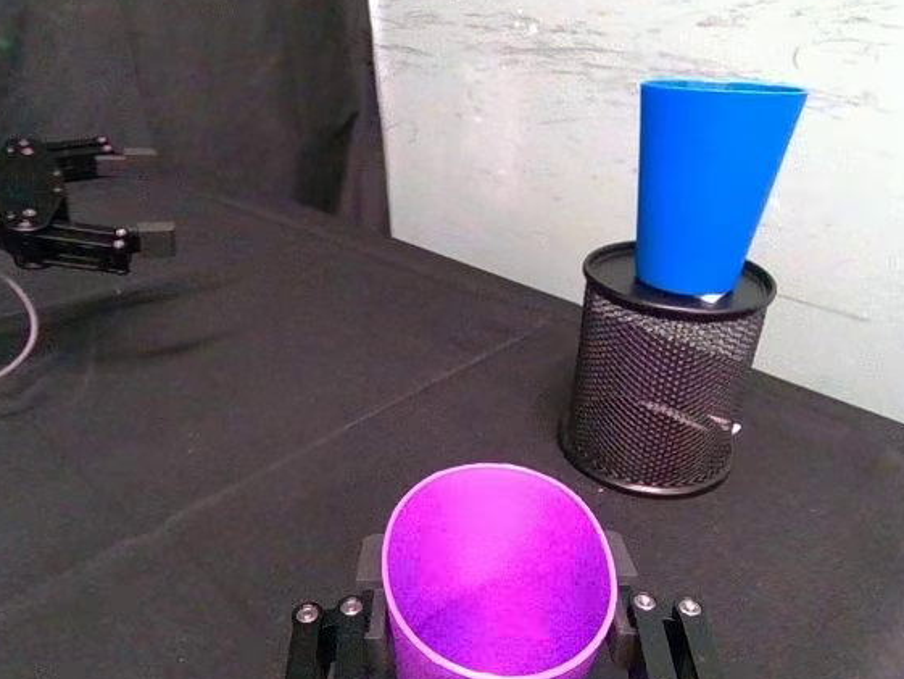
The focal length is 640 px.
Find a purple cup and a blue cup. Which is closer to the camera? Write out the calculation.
Purple cup: pixel (498, 563), depth ≈ 16.8 cm
Blue cup: pixel (713, 136), depth ≈ 23.5 cm
Comparison: 16.8 < 23.5
Closer to the camera: purple cup
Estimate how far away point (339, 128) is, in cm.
97.7
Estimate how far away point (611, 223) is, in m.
0.769
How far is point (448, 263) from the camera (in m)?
0.571
